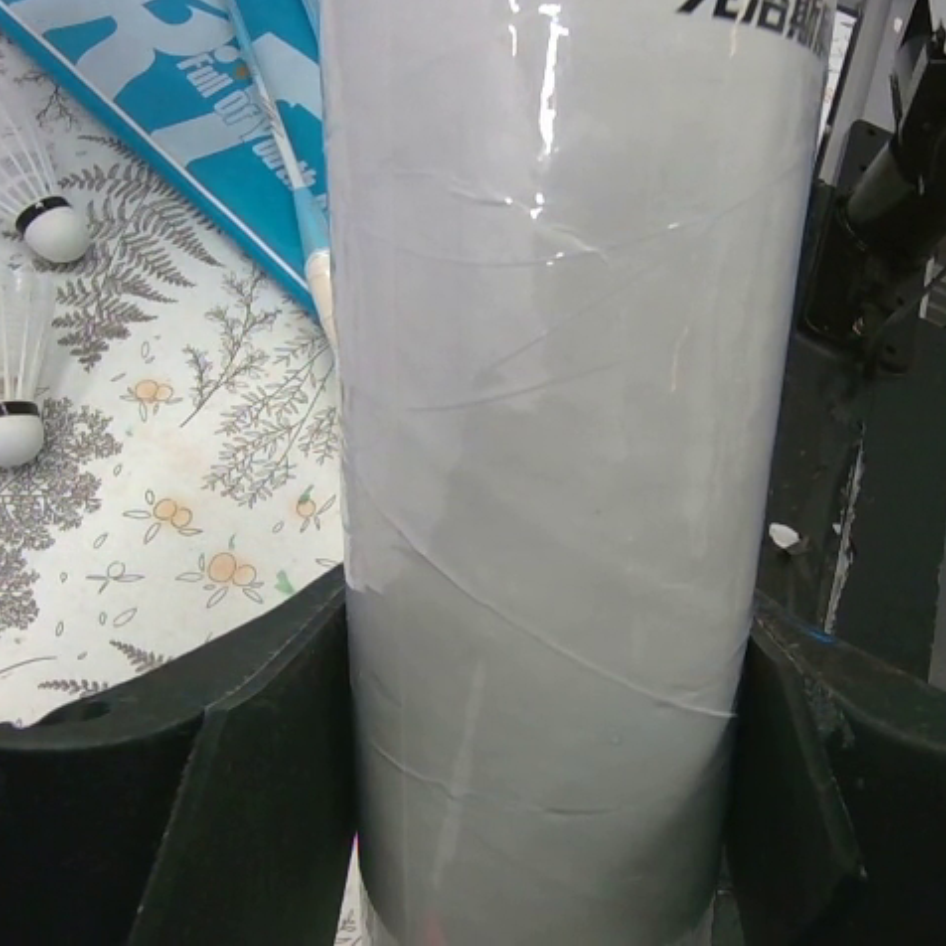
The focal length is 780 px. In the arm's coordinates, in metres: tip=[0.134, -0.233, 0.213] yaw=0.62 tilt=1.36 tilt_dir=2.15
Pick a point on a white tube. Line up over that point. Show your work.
White tube: at (569, 171)
Where the gripper would land: (539, 570)
Offset right in the image ≈ -0.015 m, ignoring height (the point only appears right of the landing spot because of the viewpoint)
Offset up in the image ≈ 0.006 m
Image right, in the arm's axes = (cos(yaw), sin(yaw)) = (cos(0.62), sin(0.62)) = (0.814, 0.581)
Image up, in the arm's axes = (-sin(yaw), cos(yaw)) = (-0.581, 0.814)
Move = offset right × image right + offset up × image up = -0.015 × (0.814, 0.581) + 0.006 × (-0.581, 0.814) = (-0.016, -0.004) m
Target = tip + move = (0.134, -0.233) + (-0.016, -0.004) = (0.118, -0.237) m
Length of the move = √((-0.016)² + (-0.004)²) = 0.016 m
Lined up before the move (within 0.02 m)? 0.016 < 0.02, so yes
